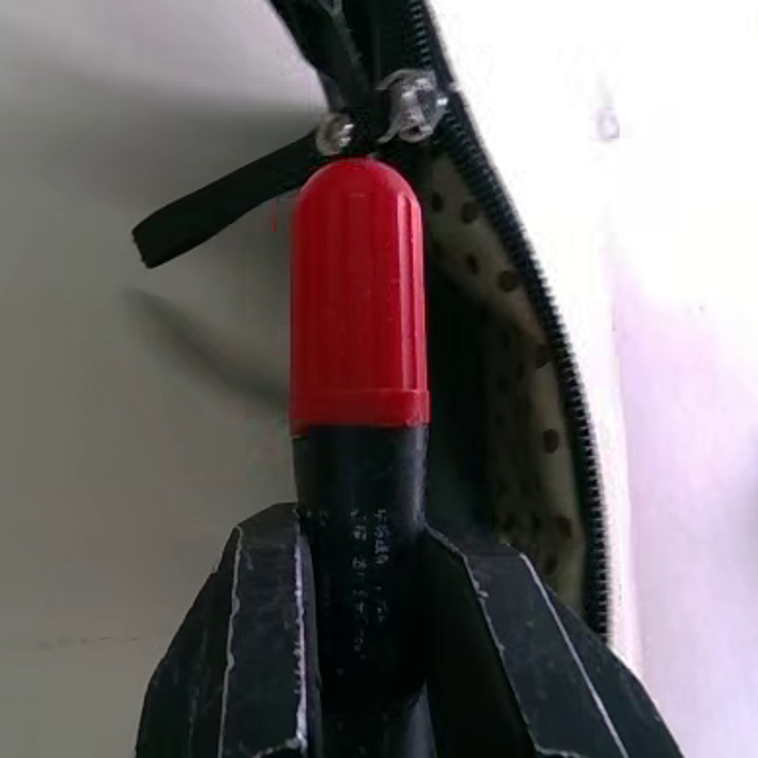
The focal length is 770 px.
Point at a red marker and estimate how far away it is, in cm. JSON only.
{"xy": [357, 297], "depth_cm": 9.2}
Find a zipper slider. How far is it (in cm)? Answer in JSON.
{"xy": [406, 104], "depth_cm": 13.5}
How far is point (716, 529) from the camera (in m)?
0.319
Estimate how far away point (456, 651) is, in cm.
7.6
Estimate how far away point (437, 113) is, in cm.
13.9
